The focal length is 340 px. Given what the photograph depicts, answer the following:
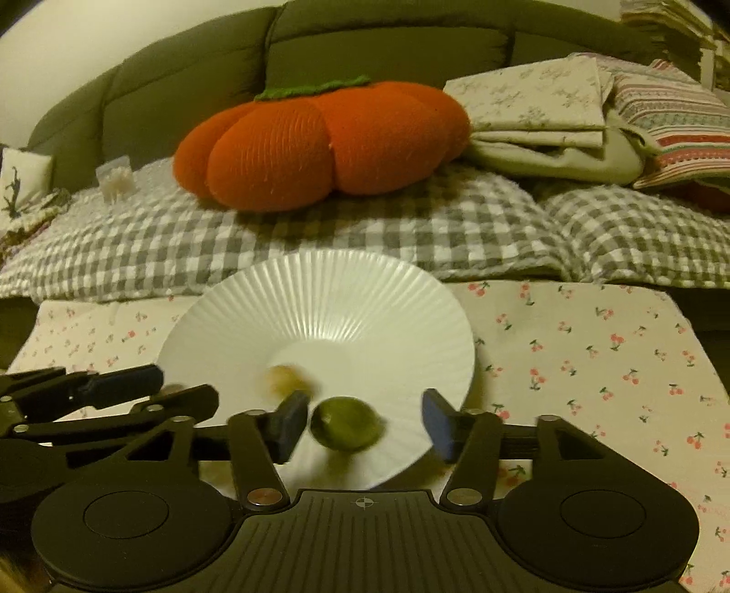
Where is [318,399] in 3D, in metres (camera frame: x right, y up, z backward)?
(-0.031, -0.054, -0.215)

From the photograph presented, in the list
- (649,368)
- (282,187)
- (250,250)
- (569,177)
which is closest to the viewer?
(649,368)

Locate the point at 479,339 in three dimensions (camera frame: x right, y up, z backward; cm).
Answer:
(8.5, -1.8, -24.5)

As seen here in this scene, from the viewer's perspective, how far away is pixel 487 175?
1.296 feet

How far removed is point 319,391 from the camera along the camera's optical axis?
22.1 centimetres

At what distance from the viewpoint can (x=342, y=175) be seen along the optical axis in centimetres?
27.9

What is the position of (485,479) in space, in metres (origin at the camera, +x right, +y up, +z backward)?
(0.025, -0.034, -0.063)

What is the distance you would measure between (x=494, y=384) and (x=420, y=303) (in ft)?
0.25

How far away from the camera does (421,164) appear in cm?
28.3

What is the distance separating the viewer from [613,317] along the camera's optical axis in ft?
0.76

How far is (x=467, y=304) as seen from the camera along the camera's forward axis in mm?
258

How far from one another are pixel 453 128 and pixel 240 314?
0.28 meters

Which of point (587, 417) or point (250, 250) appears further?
point (250, 250)

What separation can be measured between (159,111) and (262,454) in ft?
3.21

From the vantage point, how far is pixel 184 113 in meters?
0.66

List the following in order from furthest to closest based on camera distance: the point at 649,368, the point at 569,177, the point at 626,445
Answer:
the point at 569,177
the point at 649,368
the point at 626,445

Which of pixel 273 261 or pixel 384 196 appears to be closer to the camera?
pixel 273 261

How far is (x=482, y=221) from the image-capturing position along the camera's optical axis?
303mm

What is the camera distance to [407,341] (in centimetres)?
22.5

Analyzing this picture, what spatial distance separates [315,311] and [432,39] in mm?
684

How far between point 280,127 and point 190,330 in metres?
0.19

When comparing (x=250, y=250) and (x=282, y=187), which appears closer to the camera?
(x=282, y=187)

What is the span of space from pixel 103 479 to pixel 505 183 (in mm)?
448
